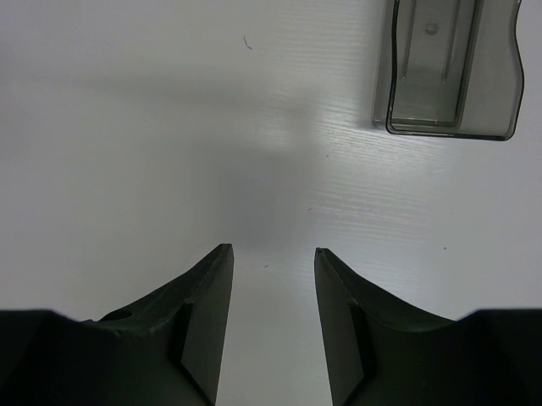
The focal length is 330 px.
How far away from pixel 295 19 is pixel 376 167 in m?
0.135

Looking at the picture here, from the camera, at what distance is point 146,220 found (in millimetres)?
305

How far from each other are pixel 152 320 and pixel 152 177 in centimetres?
24.7

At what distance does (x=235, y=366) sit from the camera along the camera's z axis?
33.7 centimetres

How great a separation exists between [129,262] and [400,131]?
27.1 centimetres

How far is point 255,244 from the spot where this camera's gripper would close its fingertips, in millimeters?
156

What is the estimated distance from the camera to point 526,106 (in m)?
0.260

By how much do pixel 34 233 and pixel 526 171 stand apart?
44.5 cm

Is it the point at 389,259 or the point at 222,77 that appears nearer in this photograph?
the point at 222,77

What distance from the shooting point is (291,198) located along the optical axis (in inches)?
11.46

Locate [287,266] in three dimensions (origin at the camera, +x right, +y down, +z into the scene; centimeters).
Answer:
(0.9, 5.5, 30.7)

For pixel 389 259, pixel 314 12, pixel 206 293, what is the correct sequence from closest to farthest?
pixel 206 293 → pixel 314 12 → pixel 389 259

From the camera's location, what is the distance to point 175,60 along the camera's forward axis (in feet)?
0.885

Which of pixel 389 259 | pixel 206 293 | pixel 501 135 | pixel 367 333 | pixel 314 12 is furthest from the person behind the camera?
pixel 389 259

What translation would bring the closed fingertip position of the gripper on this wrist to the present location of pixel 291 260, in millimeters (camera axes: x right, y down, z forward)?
(16, 27, 156)

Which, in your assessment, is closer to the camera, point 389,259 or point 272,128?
point 272,128

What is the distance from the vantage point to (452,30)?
24.9 cm

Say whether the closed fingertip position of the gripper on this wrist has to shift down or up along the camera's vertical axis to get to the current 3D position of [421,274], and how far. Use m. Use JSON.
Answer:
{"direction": "down", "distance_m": 0.040}

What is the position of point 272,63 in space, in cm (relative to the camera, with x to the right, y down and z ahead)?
(-0.4, -11.5, 26.5)

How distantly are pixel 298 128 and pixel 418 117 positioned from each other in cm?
9.7

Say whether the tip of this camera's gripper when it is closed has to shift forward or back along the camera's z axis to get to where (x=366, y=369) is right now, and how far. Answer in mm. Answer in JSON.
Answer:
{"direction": "back", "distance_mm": 85}

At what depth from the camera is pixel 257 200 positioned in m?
0.294

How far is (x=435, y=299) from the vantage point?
1.001 ft

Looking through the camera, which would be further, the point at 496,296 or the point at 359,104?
the point at 496,296

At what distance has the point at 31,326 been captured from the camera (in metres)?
0.033

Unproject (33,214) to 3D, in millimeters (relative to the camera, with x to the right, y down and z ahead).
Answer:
(-231, 7, 312)

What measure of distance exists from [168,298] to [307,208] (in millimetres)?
214
